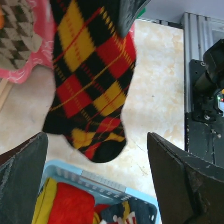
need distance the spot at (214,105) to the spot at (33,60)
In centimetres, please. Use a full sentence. The straight-line distance between the spot at (214,105) and the spot at (33,60) is 47.1 centimeters.
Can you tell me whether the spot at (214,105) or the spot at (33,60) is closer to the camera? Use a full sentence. Of the spot at (214,105) and the spot at (33,60), the lower depth value goes to the spot at (33,60).
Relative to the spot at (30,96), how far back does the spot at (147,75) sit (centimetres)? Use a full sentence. Compared with the spot at (30,96), the spot at (147,75) is farther from the lens by 8.9 centimeters.
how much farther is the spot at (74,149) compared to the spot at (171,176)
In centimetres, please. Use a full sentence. The additional distance from the camera to the spot at (74,149), beyond the spot at (171,176), is 34.0 centimeters.
